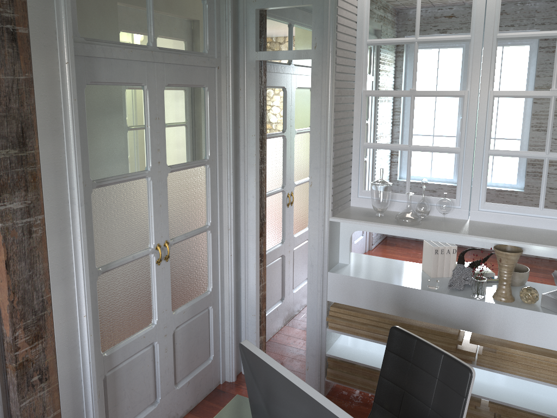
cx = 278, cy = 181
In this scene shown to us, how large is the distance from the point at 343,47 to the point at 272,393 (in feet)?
6.78

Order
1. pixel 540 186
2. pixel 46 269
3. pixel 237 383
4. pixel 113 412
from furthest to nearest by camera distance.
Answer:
pixel 237 383
pixel 540 186
pixel 113 412
pixel 46 269

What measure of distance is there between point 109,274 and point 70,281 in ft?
0.91

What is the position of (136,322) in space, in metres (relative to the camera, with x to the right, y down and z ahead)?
(-0.74, 0.73, 2.50)

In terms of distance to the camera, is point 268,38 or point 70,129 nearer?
point 70,129

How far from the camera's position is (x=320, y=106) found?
9.22 feet

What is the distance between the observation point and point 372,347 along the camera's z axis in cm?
314

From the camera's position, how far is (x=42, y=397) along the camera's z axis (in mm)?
1965

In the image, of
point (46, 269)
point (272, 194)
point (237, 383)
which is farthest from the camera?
point (272, 194)

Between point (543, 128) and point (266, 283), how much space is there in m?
2.19

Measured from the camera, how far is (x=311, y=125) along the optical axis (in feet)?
9.37

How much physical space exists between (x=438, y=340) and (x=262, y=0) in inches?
87.1

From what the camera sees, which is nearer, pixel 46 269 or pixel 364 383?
pixel 46 269

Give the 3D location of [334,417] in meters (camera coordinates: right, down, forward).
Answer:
(0.13, 0.54, 1.10)

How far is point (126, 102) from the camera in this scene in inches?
90.8

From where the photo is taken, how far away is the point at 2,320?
6.02 feet

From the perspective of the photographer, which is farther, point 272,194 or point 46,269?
point 272,194

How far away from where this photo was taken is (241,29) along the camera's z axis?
295cm

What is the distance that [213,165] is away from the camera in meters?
2.96

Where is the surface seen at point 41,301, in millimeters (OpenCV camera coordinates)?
(-946, 478, 1922)

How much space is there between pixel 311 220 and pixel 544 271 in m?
3.75

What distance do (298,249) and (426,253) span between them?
58.5 inches

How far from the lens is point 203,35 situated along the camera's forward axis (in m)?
2.78
